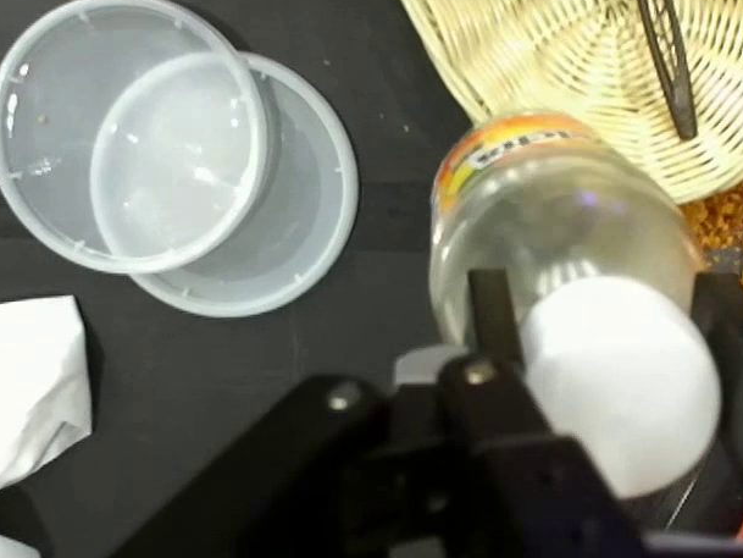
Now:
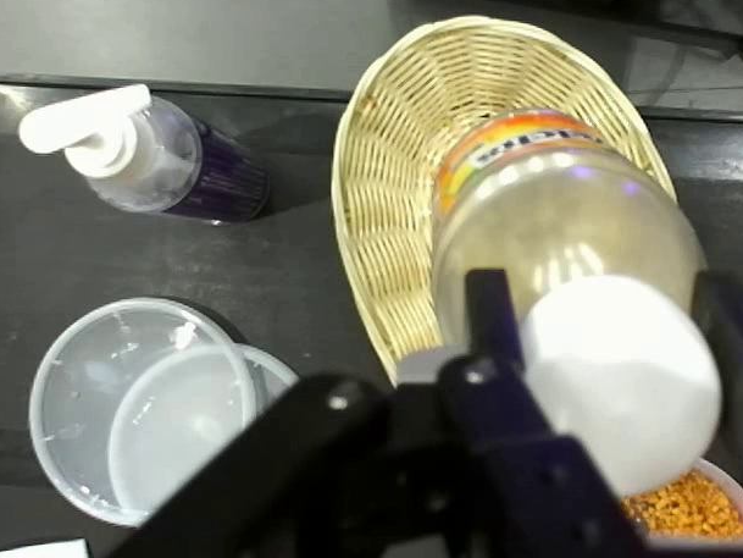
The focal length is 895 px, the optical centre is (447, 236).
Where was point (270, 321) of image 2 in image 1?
[277, 19]
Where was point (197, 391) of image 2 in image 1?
[192, 110]
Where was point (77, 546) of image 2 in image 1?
[65, 303]
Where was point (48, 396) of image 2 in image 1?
[8, 123]
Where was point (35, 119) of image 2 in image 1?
out of view
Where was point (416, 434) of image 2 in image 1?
on the gripper
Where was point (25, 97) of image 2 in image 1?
out of view
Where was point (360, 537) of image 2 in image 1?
on the gripper
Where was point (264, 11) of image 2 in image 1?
out of view
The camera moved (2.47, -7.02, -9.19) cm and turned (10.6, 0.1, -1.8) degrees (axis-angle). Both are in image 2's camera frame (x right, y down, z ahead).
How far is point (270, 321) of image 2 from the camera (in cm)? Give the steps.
In image 1: (277, 19)
Lens distortion: small
Corrected for the turn = (277, 19) rotated by (-10.6, -0.1, 1.8) degrees = (284, 184)
Shift in y = 184 − 321 = -137 px
Pixels from centre = 184 − 236 = -52 px
Depth = (focal length × move down − pixels from centre × move ahead) ÷ shift = (895 × (-7.02) − (-52) × (-9.19)) ÷ (-137) = (-6282.9 − 477.88) ÷ (-137) = -6760.78 ÷ (-137) = 49.3 cm
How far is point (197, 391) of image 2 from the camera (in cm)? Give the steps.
In image 1: (192, 110)
Lens distortion: small
Corrected for the turn = (192, 110) rotated by (-10.6, -0.1, 1.8) degrees = (194, 268)
Shift in y = 268 − 391 = -123 px
Pixels from centre = 268 − 236 = 32 px
Depth = (focal length × move down − pixels from centre × move ahead) ÷ shift = (895 × (-7.02) − 32 × (-9.19)) ÷ (-123) = (-6282.9 − (-294.08)) ÷ (-123) = -5988.82 ÷ (-123) = 48.7 cm
